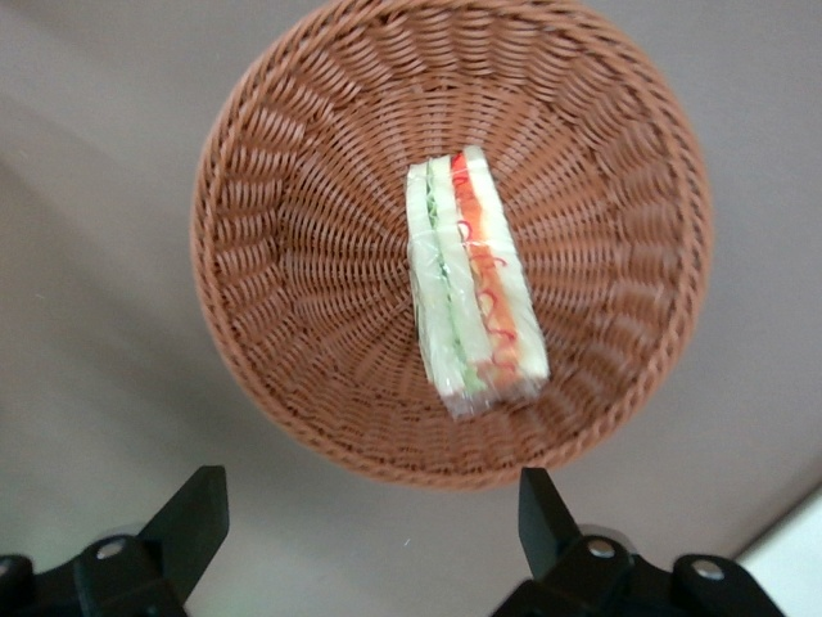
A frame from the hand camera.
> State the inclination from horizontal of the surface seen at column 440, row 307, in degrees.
approximately 36°
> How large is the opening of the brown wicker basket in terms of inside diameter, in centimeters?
approximately 27.4cm
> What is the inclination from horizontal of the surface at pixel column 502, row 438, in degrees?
approximately 58°
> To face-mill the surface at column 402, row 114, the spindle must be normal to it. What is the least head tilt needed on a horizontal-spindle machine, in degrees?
approximately 89°
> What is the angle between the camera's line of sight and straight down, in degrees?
approximately 18°
